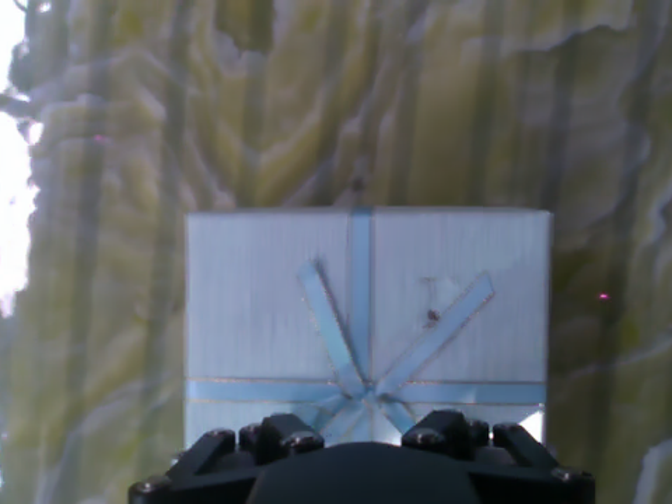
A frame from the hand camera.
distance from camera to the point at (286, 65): 12.8 in.
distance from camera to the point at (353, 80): 12.7 in.
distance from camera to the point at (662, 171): 12.5 in.
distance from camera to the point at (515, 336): 10.1 in.
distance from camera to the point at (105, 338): 13.4 in.
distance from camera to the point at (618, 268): 12.7 in.
